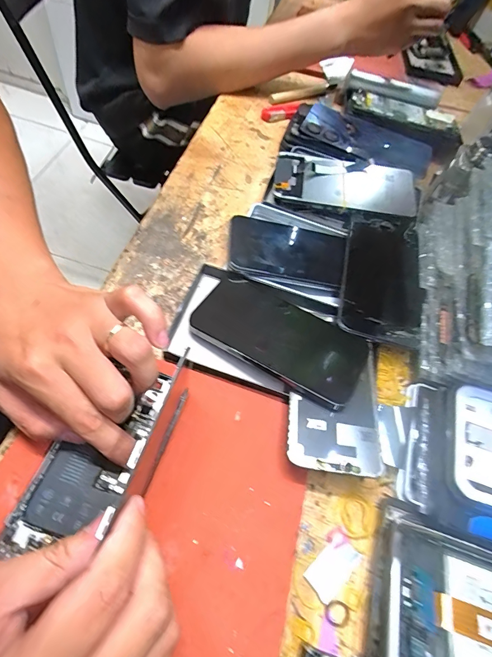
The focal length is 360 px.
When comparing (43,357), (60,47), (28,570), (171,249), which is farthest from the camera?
(60,47)

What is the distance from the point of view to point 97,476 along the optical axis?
0.791 ft

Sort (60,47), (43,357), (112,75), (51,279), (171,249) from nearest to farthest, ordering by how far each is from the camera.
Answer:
(43,357) < (51,279) < (171,249) < (112,75) < (60,47)

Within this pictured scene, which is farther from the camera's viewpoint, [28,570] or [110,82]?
[110,82]

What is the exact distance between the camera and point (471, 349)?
26.7cm

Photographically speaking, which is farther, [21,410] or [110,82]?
[110,82]

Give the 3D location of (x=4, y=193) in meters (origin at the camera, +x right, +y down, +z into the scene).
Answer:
(-0.188, -0.105, 0.282)

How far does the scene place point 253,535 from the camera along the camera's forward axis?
0.242m

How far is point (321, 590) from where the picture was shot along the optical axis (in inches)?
9.30

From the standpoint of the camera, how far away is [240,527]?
0.799ft

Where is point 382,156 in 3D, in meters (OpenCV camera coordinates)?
(0.169, -0.212, 0.447)

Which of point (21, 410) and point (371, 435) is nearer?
point (21, 410)

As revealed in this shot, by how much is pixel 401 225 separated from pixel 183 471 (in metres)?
0.335

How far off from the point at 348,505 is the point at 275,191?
0.309m

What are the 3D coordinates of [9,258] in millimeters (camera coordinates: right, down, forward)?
(-171, -50, 262)

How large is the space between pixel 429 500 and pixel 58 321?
0.913 ft

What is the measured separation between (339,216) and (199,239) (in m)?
0.157

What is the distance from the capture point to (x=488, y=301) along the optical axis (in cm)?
25.2

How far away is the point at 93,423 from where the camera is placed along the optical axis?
0.223m

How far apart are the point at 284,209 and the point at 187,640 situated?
373 mm

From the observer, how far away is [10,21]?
0.545 metres

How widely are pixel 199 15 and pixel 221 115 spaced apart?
0.109 m

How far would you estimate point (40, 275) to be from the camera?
262 mm
